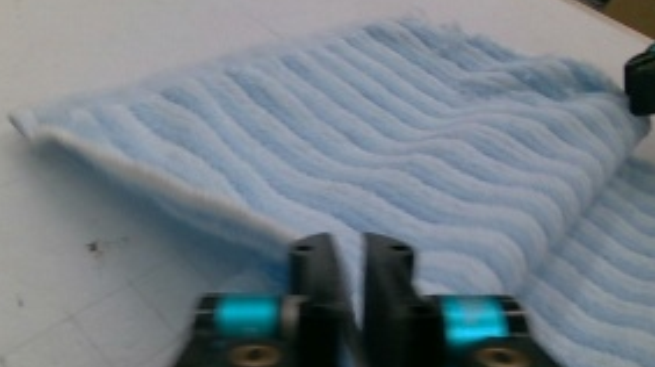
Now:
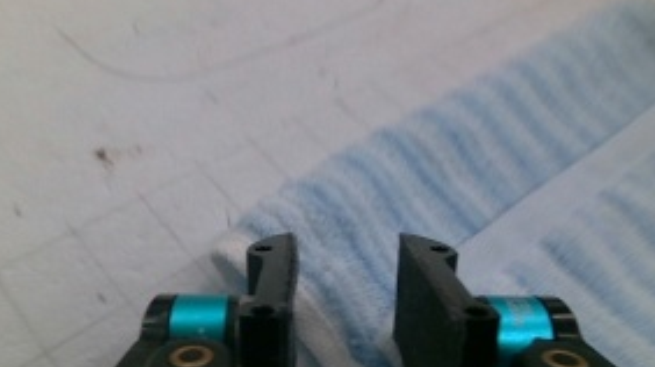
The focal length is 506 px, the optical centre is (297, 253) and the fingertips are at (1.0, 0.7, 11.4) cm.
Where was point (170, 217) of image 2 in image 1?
[156, 299]
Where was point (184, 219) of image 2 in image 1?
[168, 300]
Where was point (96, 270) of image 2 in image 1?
[92, 351]
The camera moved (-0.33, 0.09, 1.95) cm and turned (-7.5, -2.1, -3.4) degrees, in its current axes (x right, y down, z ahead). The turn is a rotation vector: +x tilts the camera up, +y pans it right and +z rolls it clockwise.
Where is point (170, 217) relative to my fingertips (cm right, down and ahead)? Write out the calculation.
In image 1: (156, 299)
Lens distortion: small
Corrected for the turn = (156, 299) rotated by (7.5, 2.1, 3.4) degrees = (176, 225)
Parallax in y = 225 - 217 = 8 px, too small to triangulate
Estimated depth ≈ 13.4 cm
Right of the camera = (x - centre x) · depth / focal length = (170 - 297) · 13.4 / 506 = -3.4 cm
Down from the camera = (y - centre y) · depth / focal length = (217 - 253) · 13.4 / 506 = -1.0 cm
From the fingertips = (right, down, depth) - fingertips = (-3.4, -1.0, 13.4) - (1.0, 0.7, 11.4) = (-4.4, -1.7, 2.0) cm
Between the fingers? no
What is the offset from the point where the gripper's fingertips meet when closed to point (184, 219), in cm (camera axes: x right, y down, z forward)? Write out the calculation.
In image 1: (168, 300)
Lens distortion: small
Corrected for the turn = (168, 300) rotated by (7.5, 2.1, 3.4) degrees = (187, 226)
Parallax in y = 226 - 219 = 7 px, too small to triangulate
Estimated depth ≈ 13.5 cm
Right of the camera = (x - centre x) · depth / focal length = (184 - 297) · 13.5 / 506 = -3.0 cm
Down from the camera = (y - centre y) · depth / focal length = (219 - 253) · 13.5 / 506 = -0.9 cm
From the fingertips = (right, down, depth) - fingertips = (-3.0, -0.9, 13.5) - (1.0, 0.7, 11.4) = (-4.0, -1.6, 2.1) cm
Between the fingers? no
